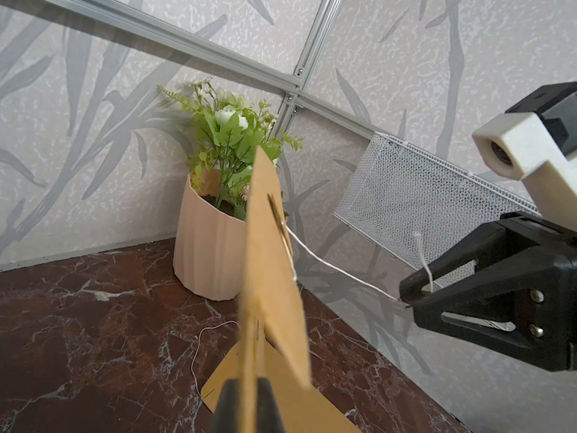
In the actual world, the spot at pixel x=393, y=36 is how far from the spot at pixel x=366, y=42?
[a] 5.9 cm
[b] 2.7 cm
a
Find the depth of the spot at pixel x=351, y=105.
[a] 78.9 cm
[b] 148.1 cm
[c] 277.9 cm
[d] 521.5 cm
a
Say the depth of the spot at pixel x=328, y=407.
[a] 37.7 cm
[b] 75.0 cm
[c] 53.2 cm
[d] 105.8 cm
c
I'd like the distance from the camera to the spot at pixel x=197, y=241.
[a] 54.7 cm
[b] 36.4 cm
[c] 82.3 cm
a
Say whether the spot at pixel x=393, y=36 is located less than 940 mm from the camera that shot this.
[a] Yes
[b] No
a
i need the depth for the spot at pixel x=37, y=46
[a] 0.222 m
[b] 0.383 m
b
